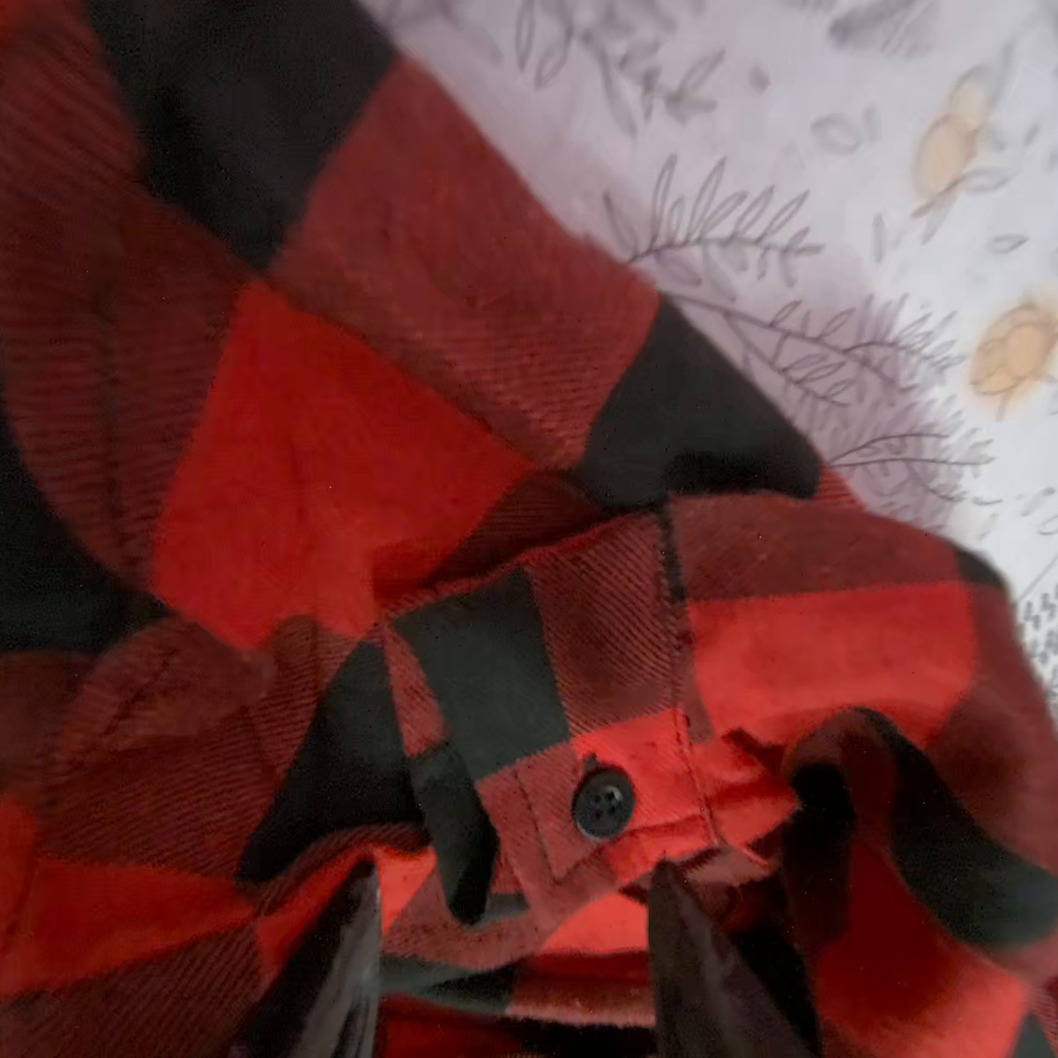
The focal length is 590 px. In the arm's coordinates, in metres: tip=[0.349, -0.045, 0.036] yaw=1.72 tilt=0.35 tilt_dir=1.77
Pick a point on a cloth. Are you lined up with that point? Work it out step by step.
Cloth: pixel (263, 431)
Spot straight below the gripper: (498, 839)
Offset right in the image ~ -0.026 m
Offset up in the image ~ 0.069 m
Image right, in the arm's axes = (cos(yaw), sin(yaw)) = (cos(1.72), sin(1.72)) = (-0.149, 0.989)
Image up, in the arm's axes = (-sin(yaw), cos(yaw)) = (-0.989, -0.149)
Move = offset right * image right + offset up * image up = -0.026 * (-0.149, 0.989) + 0.069 * (-0.989, -0.149) = (-0.064, -0.036) m
Target = tip + move = (0.349, -0.045) + (-0.064, -0.036) = (0.285, -0.081) m
Length of the move = sqrt((-0.064)**2 + (-0.036)**2) = 0.073 m
Lined up (within 0.02 m)? 0.073 >= 0.02, so no
